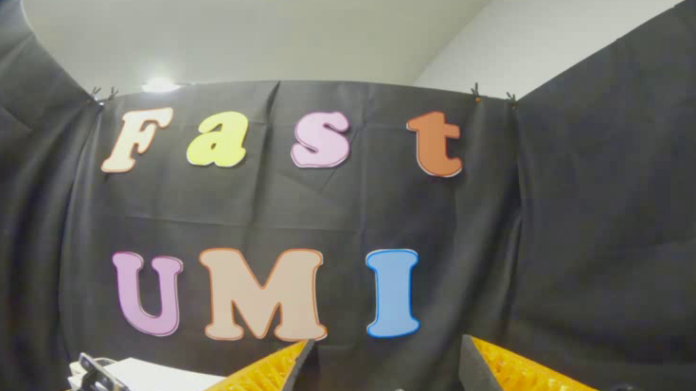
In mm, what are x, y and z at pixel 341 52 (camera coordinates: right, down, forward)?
(-93, -1438, 2425)

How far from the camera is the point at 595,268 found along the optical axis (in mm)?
564

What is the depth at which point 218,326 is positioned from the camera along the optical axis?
75.4 centimetres

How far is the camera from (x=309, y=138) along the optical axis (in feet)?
3.330

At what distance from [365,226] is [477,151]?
508 mm

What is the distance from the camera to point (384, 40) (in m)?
2.275

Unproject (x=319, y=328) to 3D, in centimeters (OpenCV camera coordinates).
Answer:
(-8.9, 42.1, 78.2)

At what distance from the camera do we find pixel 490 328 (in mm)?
792

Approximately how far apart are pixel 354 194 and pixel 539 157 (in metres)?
0.644

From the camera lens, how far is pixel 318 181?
3.132 feet

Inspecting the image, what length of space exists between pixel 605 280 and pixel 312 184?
89.9 centimetres

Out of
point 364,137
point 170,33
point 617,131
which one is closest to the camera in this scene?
point 617,131

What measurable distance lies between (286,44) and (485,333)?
8.654 ft

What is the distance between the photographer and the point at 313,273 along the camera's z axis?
2.757 ft

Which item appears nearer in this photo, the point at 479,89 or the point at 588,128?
the point at 588,128

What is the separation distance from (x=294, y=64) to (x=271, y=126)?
1.878 metres

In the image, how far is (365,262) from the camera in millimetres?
860

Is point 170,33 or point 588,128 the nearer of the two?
point 588,128

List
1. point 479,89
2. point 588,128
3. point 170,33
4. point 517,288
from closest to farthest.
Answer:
point 588,128 → point 517,288 → point 479,89 → point 170,33

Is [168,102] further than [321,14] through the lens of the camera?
No

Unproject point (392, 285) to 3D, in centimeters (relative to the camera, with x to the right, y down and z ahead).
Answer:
(12.6, 29.6, 83.8)

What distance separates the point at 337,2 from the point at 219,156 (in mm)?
1781

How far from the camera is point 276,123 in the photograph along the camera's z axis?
40.53 inches
